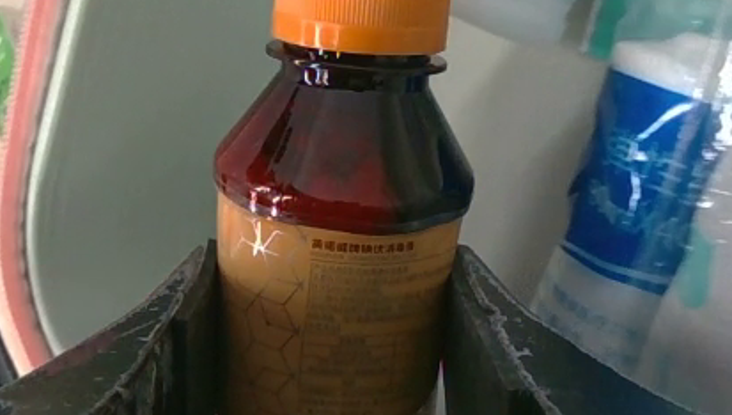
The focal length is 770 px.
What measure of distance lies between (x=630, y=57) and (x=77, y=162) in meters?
0.123

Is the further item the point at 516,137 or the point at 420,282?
the point at 516,137

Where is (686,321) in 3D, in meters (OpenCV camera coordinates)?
(0.049, 0.017, 0.119)

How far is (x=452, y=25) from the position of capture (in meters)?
0.183

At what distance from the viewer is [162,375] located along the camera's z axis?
0.086 m

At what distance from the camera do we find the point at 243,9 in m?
0.188

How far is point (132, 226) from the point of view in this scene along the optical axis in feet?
0.638

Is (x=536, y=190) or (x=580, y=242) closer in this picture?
(x=580, y=242)

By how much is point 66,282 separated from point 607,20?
0.134m

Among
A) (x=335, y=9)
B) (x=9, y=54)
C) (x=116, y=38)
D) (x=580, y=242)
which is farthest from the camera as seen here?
(x=9, y=54)

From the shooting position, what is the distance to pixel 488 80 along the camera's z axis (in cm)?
17.8

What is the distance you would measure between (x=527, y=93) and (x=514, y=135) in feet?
0.033

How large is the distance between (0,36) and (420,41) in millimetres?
255

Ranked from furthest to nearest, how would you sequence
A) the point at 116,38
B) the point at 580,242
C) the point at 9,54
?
the point at 9,54
the point at 116,38
the point at 580,242

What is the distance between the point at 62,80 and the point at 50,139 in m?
0.014

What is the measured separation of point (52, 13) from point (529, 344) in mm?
125

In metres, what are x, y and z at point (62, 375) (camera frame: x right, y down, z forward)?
(-0.032, 0.017, 0.081)

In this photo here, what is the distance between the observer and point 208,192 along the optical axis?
0.212 m

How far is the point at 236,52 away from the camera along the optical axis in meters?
0.194

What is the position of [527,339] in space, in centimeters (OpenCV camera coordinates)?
(2.0, 1.6, 9.5)

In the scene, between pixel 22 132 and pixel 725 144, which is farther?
pixel 22 132

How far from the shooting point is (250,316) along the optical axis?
0.105 meters

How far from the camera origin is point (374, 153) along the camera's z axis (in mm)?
114
